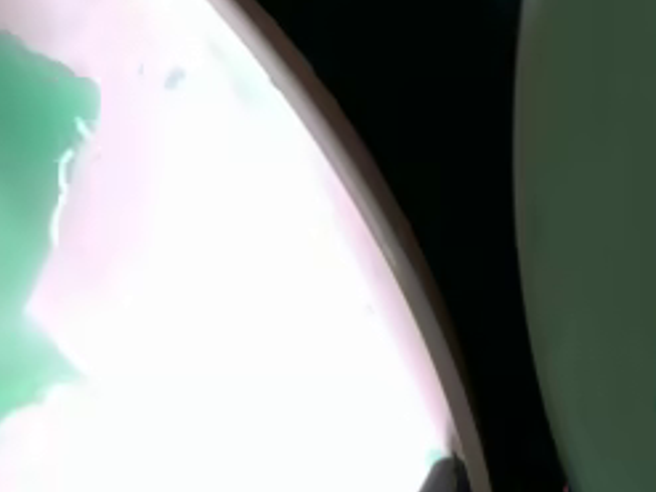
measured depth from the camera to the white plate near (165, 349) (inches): 4.6
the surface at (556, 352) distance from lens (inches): 3.5
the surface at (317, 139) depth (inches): 3.8
